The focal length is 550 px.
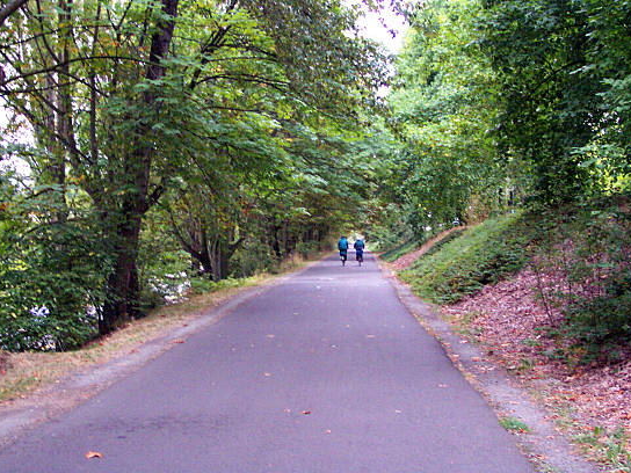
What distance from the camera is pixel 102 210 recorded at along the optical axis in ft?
36.0

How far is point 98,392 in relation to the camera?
6108mm

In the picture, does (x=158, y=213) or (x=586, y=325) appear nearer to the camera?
(x=586, y=325)

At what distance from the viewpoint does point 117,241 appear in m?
11.6

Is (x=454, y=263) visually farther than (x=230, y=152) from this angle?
Yes

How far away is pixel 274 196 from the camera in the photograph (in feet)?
49.6

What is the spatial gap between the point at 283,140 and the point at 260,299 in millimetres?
4755

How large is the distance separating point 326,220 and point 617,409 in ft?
95.6

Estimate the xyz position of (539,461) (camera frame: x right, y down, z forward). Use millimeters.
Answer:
(1659, 1667, 4078)

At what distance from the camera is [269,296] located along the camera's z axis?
16.5m

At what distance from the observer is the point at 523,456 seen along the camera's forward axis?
4.19m

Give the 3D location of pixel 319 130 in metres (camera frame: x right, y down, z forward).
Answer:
(0.10, -2.61, 13.55)

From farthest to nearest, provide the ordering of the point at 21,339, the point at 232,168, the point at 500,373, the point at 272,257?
the point at 272,257, the point at 232,168, the point at 21,339, the point at 500,373

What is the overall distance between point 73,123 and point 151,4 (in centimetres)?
486

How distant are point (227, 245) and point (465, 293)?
14312 millimetres

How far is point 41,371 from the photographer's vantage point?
7094 millimetres

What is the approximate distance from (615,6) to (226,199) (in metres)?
8.43

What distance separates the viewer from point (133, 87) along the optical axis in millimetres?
9759

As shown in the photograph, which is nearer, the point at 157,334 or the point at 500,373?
the point at 500,373

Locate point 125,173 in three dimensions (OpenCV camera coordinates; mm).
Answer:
(-3830, -1277, 11125)

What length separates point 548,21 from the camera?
920 cm

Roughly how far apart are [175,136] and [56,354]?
4321 millimetres

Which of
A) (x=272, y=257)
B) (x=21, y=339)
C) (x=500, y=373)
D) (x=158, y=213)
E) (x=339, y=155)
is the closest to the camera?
(x=500, y=373)
